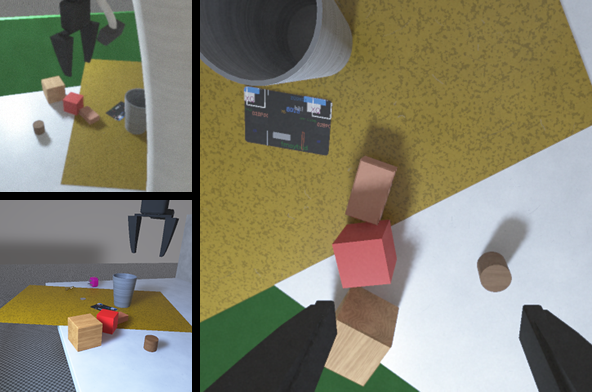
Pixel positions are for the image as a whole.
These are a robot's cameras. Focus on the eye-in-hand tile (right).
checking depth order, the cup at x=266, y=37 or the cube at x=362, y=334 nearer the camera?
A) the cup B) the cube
A
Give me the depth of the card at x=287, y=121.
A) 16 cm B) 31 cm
B
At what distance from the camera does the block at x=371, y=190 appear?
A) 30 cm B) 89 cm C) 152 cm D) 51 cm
A
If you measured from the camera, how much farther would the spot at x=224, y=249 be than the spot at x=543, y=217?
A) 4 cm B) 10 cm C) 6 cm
C
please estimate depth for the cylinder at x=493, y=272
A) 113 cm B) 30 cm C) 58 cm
B
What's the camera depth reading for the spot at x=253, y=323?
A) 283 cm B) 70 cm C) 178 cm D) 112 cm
B
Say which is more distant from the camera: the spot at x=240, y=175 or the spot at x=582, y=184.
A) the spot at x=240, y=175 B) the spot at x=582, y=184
A
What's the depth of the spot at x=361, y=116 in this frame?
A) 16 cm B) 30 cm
B
